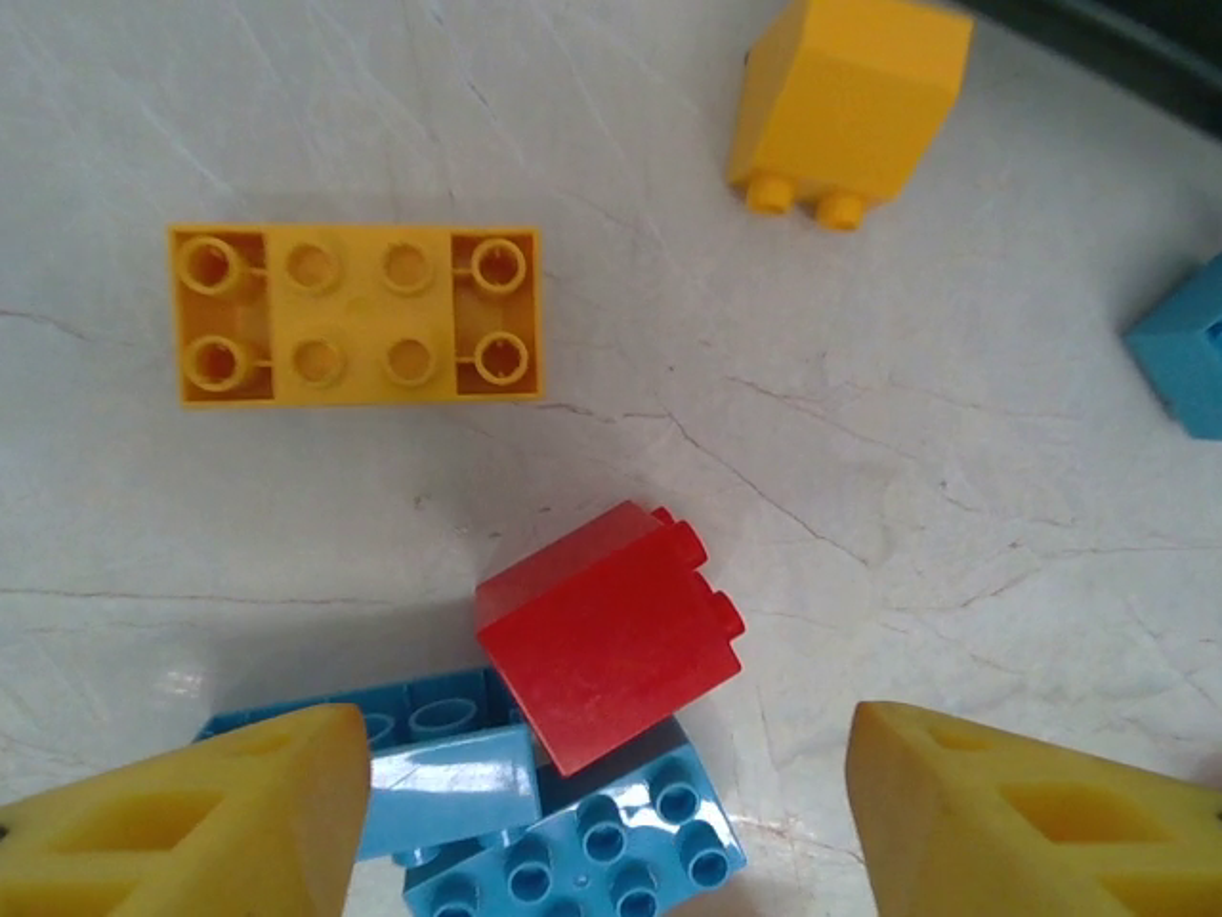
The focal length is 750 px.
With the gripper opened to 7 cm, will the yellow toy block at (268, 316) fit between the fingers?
Yes.
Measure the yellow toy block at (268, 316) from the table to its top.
2.3 cm.
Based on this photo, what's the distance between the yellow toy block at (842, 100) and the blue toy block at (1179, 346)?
9.8 cm.
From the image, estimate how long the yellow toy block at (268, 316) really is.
6.2 cm.
